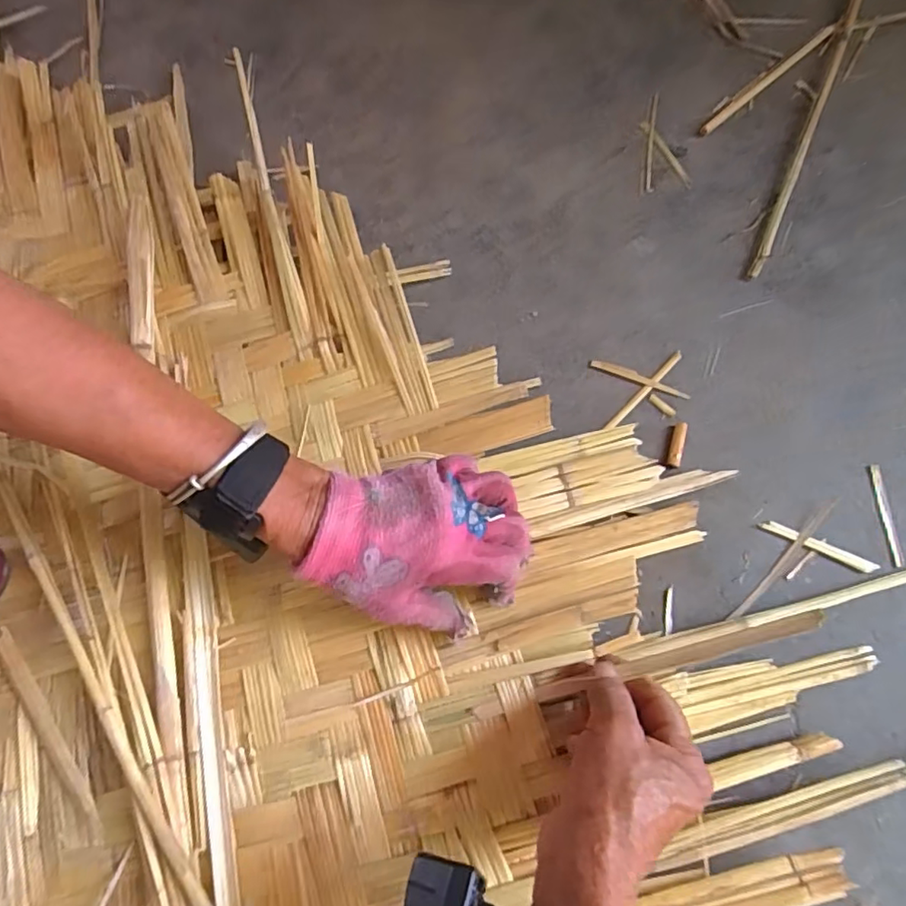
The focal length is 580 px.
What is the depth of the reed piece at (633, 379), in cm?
42.5
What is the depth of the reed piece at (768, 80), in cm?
50.5
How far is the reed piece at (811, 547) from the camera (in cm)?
38.5
